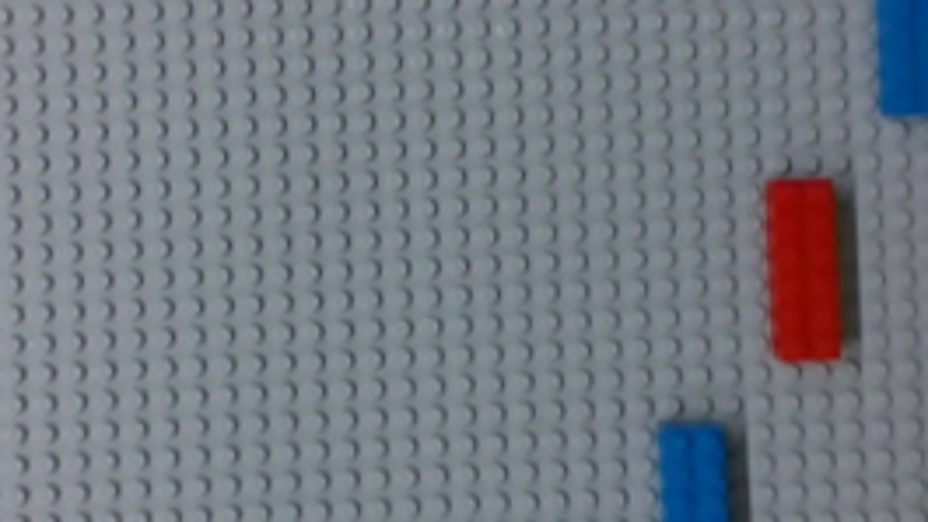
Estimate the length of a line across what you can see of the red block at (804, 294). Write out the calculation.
Actual size ≈ 4.6 cm
Opposite edges: (799, 179), (807, 357)
Size in pixels = √((807 - 799)² + (357 - 179)²) = 178 px
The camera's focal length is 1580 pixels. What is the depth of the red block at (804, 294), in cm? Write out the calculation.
Distance = focal length × actual size / size in pixels = 1580 × 4.6 / 178 = 40.8 cm
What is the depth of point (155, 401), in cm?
41.6
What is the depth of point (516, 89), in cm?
42.0
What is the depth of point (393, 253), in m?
0.419
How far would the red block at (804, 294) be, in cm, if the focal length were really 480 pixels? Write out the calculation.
Distance = focal length × actual size / size in pixels = 480 × 4.6 / 178 = 12.4 cm
